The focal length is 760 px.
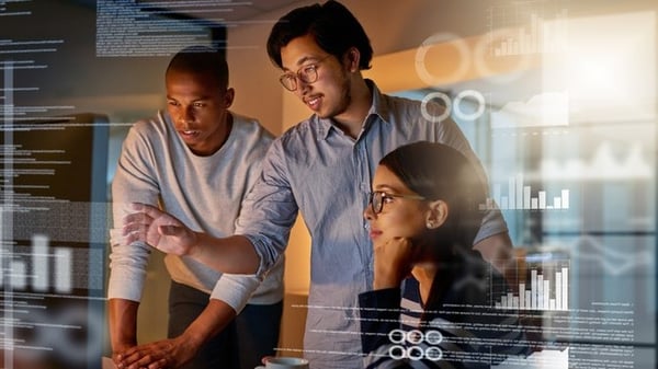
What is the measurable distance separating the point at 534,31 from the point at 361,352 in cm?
69

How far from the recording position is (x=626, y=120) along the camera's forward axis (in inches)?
52.3

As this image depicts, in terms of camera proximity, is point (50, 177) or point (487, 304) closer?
point (487, 304)

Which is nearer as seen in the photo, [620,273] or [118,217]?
[620,273]

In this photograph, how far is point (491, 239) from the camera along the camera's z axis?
4.60ft

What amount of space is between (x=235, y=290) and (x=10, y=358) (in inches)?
23.9

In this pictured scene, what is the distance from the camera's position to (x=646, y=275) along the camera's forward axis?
1.31 metres

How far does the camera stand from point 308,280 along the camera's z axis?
149 centimetres

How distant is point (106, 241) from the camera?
164cm

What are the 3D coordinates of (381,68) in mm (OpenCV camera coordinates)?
(99, -221, 1452)

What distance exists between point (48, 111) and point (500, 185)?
997 millimetres

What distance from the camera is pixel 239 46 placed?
1.54 metres

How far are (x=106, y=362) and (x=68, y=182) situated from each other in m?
0.40

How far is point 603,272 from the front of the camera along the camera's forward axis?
1.33 metres

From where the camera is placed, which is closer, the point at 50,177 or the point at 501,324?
the point at 501,324

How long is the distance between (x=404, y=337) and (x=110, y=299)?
25.2 inches

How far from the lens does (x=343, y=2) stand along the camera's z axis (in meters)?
1.48

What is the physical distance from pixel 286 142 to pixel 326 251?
23 centimetres

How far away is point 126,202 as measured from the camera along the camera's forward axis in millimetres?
1617

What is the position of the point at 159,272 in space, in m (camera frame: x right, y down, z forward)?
(-0.35, 0.18, 1.57)

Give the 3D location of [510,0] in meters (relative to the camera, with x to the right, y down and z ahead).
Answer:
(0.34, -0.34, 1.41)
